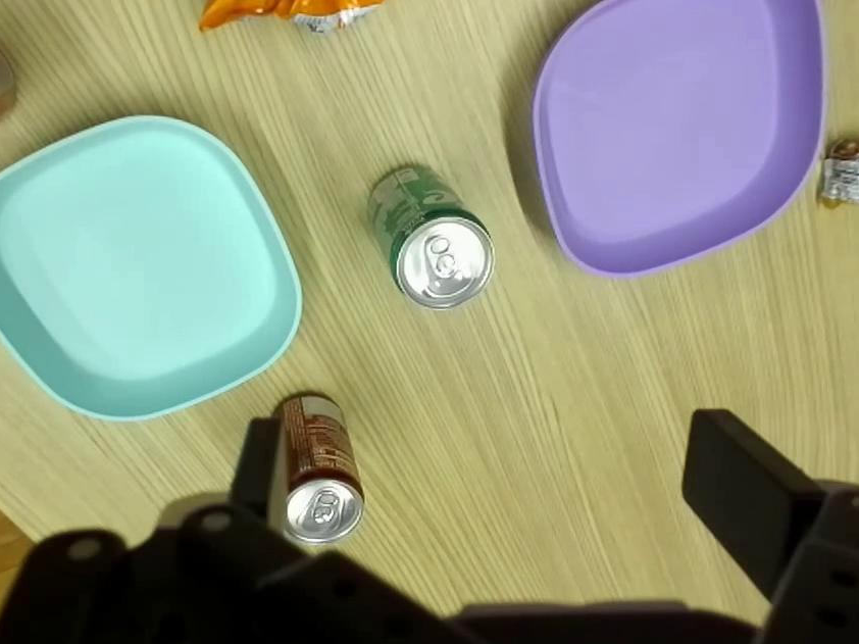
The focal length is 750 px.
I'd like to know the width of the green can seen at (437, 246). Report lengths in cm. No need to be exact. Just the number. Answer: 5
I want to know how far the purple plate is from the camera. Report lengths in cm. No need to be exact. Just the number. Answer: 47
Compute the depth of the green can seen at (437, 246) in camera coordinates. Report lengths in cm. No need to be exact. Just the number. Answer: 40
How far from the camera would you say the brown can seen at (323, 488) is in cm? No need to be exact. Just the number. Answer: 46
